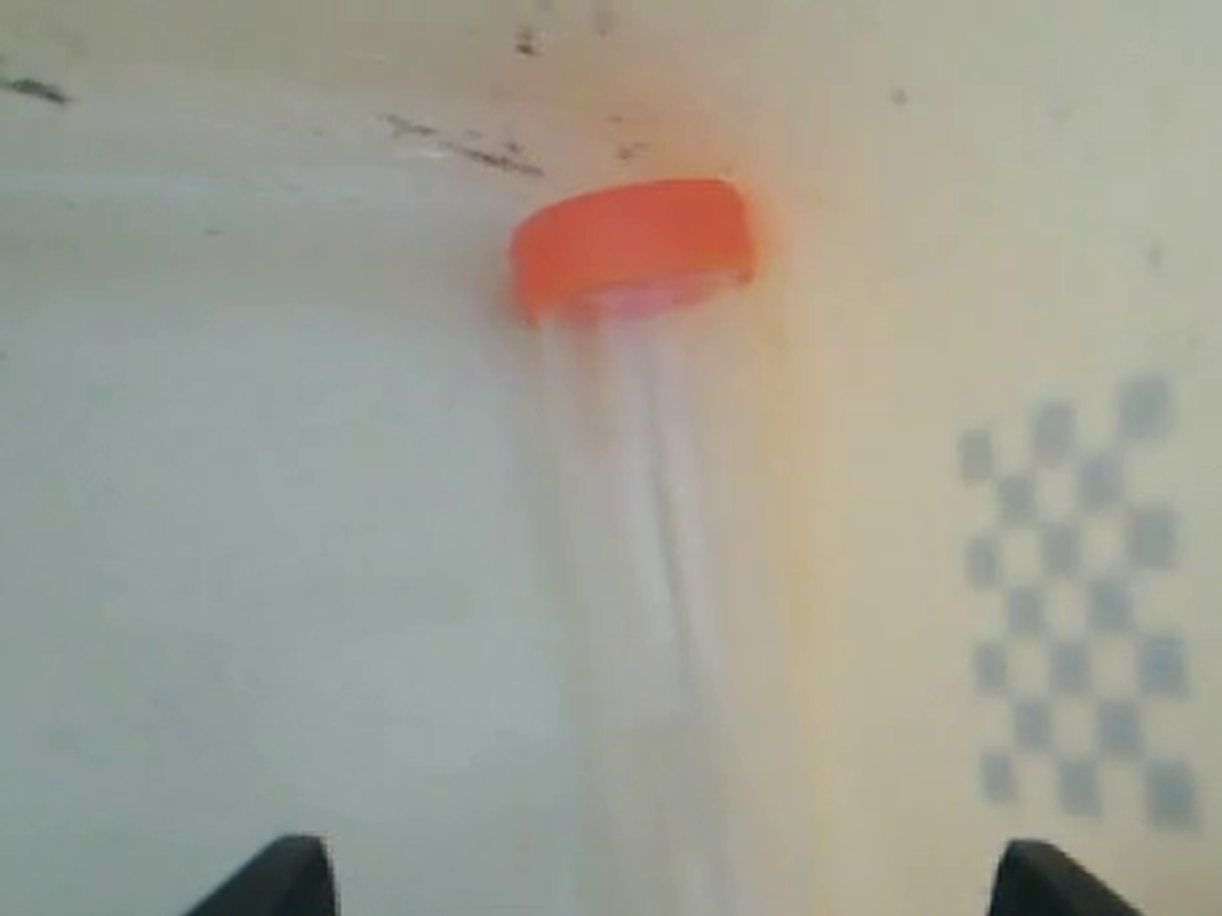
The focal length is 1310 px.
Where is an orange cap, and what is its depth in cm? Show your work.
Pixel: (685, 227)
Edge pixels: (621, 188), (638, 283)
Apparent size = sqrt((638 - 621)**2 + (283 - 188)**2) = 97 px
Real size ~ 1.3 cm
Distance = focal length * real size / apparent size = 1310 * 1.3 / 97 = 17.6 cm
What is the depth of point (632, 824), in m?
0.198
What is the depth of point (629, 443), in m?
0.201
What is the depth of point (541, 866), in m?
0.194
